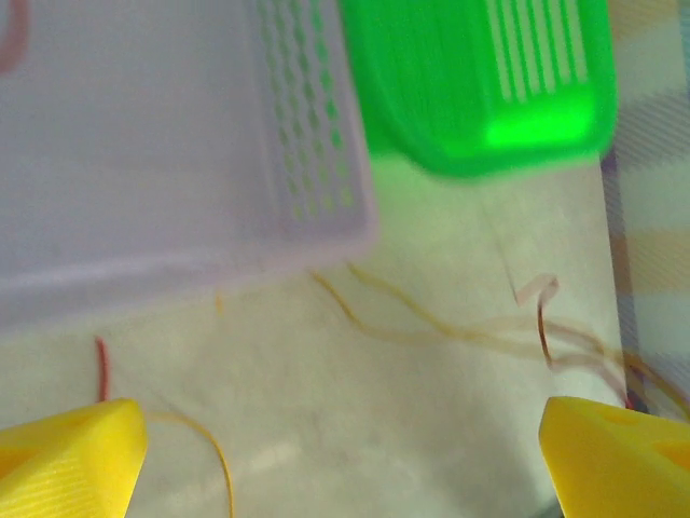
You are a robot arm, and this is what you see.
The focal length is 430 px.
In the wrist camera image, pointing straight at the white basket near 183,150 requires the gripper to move up.
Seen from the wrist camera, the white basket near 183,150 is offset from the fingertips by 0.09 m to the left.
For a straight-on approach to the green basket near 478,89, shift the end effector 0.13 m to the right and 0.04 m up.
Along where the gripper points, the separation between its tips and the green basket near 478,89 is 0.35 m.
